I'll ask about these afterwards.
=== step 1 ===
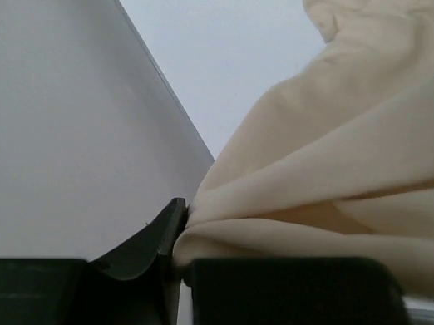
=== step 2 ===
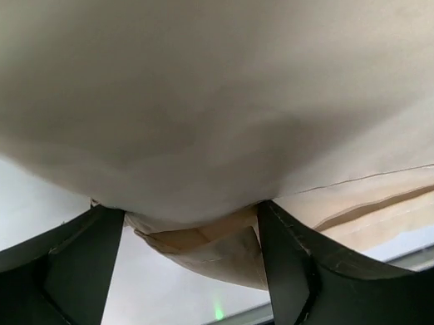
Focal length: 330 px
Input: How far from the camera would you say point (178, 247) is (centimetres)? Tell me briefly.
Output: Maybe 15.1 centimetres.
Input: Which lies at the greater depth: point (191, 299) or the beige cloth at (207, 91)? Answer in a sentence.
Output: My answer is point (191, 299).
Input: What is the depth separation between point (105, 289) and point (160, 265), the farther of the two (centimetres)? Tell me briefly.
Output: About 8.0 centimetres further away.
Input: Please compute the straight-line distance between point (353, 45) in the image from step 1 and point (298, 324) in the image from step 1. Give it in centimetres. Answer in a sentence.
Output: I'd say 22.5 centimetres.
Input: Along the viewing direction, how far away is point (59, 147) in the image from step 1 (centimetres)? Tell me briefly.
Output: 37.9 centimetres, roughly.
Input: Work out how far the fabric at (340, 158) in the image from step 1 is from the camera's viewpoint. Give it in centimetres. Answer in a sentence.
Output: The camera is 15.3 centimetres from the fabric at (340, 158) in the image from step 1.
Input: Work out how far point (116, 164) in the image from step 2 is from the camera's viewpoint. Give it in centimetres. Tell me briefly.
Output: About 12.7 centimetres from the camera.
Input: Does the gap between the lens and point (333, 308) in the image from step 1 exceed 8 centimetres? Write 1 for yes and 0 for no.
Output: 0
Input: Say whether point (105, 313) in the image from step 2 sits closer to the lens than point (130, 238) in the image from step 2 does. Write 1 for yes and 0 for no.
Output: 0
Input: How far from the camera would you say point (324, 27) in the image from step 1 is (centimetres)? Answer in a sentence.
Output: I'd say 24.8 centimetres.
